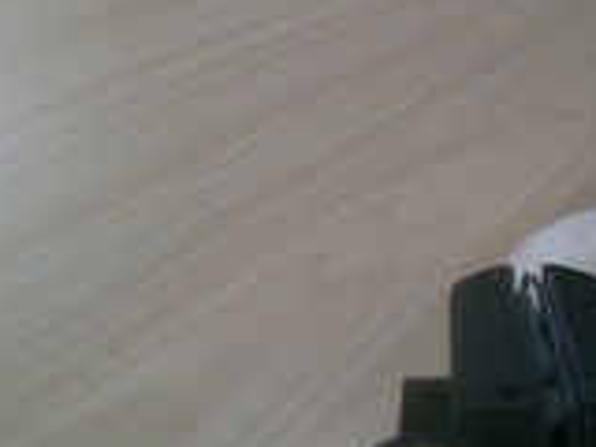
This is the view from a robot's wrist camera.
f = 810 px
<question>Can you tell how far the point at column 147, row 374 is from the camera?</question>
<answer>9.2 inches</answer>
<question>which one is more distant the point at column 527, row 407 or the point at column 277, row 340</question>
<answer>the point at column 277, row 340</answer>
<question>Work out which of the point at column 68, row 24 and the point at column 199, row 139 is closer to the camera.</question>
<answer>the point at column 199, row 139</answer>
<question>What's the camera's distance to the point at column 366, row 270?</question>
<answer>10.5 inches</answer>
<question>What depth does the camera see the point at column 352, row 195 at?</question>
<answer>11.5 inches</answer>
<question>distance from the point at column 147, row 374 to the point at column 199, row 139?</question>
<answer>4.1 inches</answer>
